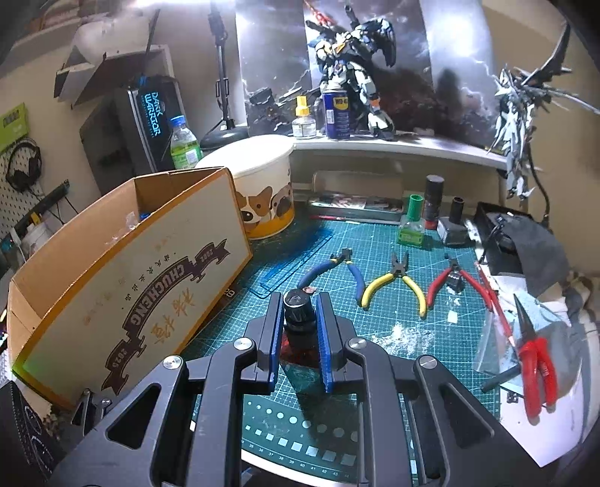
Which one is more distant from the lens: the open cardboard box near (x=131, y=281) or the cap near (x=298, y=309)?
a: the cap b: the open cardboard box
b
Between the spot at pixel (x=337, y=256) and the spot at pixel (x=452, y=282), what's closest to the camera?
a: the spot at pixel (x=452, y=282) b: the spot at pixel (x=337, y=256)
a
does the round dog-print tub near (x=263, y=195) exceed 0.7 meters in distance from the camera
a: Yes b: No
b
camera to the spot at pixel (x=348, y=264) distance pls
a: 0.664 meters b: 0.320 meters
b
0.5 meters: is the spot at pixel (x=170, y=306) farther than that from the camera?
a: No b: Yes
a
